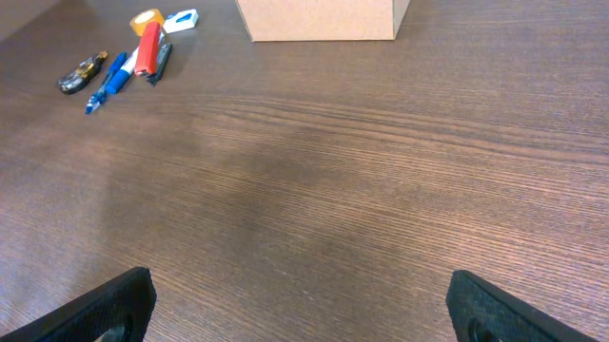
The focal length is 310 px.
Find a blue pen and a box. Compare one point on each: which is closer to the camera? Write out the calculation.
Blue pen: at (98, 98), depth ~ 42.5 cm
Box: at (278, 19), depth ~ 37.9 cm
Compare the depths: 37.9 < 42.5
Answer: box
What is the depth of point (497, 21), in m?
0.322
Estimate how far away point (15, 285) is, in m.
0.272
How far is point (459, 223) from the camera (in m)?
0.206
